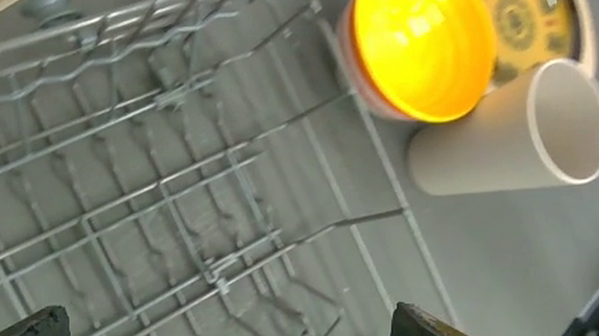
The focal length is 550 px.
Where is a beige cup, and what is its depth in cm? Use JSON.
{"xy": [517, 147], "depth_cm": 37.0}
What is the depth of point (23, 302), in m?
0.34
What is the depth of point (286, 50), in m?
0.43
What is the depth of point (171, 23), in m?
0.38
